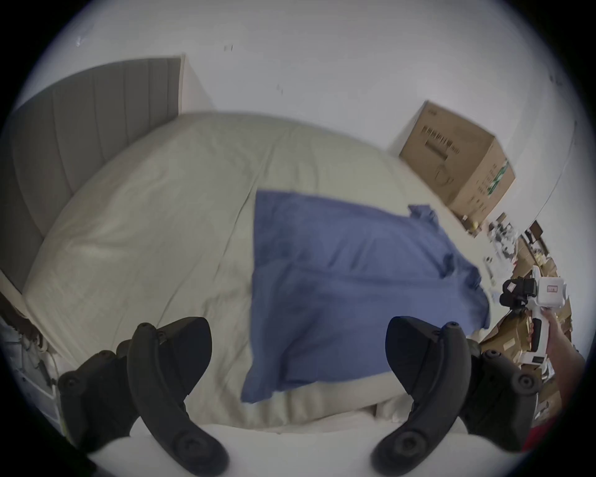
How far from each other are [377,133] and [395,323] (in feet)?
4.162

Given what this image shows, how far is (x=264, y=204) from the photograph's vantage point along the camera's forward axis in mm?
324

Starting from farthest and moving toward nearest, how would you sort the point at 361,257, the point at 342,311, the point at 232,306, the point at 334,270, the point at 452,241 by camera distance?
the point at 452,241
the point at 361,257
the point at 334,270
the point at 342,311
the point at 232,306

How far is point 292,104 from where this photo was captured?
0.826 m

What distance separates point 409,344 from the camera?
64 millimetres

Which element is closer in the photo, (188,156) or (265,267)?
(265,267)

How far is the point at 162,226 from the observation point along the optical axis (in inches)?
9.20

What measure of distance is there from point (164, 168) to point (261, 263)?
1.176ft

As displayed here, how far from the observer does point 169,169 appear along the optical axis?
332mm

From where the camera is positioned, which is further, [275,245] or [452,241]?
[452,241]

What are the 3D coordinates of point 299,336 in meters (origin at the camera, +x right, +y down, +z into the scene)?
(0.001, 0.117, 0.191)

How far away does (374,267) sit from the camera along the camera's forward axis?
29.2cm

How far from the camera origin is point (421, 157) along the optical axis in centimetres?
88.0

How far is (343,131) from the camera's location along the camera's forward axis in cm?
96.9

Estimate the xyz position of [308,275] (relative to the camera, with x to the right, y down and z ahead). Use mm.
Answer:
(14, 52, 250)

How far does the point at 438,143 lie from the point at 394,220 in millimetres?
848

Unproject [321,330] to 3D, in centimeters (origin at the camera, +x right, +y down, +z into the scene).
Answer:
(2.9, 11.5, 20.2)

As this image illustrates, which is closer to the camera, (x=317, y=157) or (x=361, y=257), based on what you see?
(x=361, y=257)

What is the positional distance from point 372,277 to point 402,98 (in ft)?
3.999

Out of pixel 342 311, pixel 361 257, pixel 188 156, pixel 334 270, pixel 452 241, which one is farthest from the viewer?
pixel 452 241

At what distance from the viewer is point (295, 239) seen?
0.939ft

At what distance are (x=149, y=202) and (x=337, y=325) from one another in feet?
1.272

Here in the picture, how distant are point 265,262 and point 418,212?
0.515 meters
